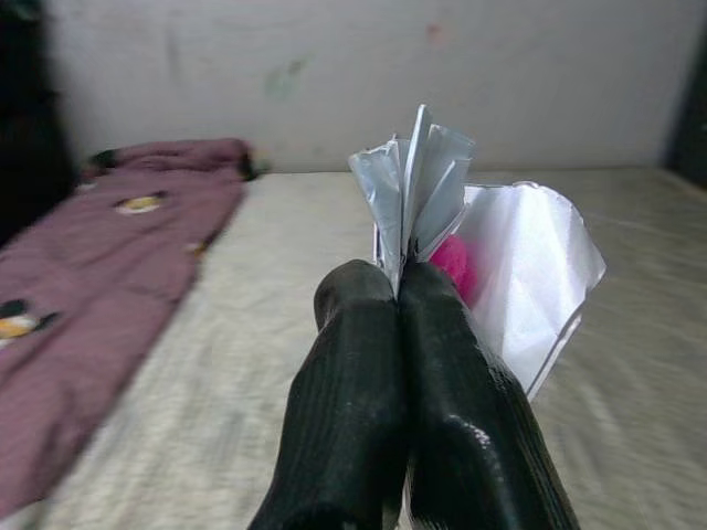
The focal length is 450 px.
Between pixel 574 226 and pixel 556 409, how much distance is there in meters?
0.557

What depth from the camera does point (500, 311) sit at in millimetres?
109

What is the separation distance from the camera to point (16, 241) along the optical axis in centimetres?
98.2

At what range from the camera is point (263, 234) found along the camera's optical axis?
3.337 feet

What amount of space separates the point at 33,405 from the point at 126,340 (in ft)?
0.479

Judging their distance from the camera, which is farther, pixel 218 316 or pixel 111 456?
pixel 218 316

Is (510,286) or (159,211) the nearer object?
(510,286)

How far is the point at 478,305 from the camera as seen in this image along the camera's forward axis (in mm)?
114

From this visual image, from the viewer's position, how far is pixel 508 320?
107mm

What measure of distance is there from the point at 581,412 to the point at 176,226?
2.815ft

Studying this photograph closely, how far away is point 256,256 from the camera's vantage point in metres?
0.936

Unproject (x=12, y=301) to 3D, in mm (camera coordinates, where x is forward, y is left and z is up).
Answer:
(801, 612, -76)

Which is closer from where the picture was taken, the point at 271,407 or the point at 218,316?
the point at 271,407

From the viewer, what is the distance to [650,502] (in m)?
0.468

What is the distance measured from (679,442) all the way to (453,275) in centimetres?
58.7

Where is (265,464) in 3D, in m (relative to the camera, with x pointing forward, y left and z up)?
(0.526, 0.104, -0.241)

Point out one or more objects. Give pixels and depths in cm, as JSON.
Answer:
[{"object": "crinkly white-and-pink wrapper", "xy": [487, 247], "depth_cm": 11.6}]

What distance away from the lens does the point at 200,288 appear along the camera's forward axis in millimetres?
847
